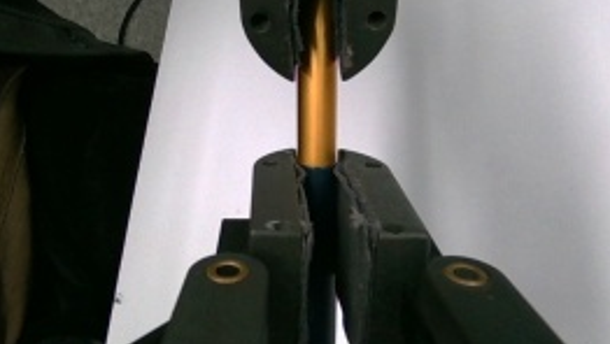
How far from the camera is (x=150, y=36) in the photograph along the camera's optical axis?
3.471 feet

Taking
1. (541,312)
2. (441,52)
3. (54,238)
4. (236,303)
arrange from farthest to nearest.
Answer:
1. (54,238)
2. (441,52)
3. (541,312)
4. (236,303)

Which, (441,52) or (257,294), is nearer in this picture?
(257,294)

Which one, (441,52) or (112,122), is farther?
(112,122)

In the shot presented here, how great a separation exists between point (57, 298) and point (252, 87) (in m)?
0.184

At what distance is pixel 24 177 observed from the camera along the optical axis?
31.6cm

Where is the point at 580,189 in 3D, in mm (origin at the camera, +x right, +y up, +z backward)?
(111, -7, -214)

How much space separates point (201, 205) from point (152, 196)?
2.1cm

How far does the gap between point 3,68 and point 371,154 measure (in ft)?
0.897

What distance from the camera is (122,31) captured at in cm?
105.0

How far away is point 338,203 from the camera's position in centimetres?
9.3

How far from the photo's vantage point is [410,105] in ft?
0.749

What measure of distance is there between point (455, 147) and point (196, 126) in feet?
0.368

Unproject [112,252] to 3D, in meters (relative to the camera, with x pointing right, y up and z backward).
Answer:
(-0.121, -0.050, -0.311)

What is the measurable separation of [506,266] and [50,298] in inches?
9.99

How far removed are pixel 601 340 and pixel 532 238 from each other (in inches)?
1.62

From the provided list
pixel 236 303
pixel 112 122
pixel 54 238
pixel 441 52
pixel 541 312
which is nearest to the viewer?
pixel 236 303

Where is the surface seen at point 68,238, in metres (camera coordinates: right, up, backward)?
(-0.149, -0.042, -0.310)

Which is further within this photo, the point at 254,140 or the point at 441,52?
the point at 441,52

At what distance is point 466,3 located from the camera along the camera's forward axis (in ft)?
0.829

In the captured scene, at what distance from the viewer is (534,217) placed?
209 mm

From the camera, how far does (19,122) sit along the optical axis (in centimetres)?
33.0

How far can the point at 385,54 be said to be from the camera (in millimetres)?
239
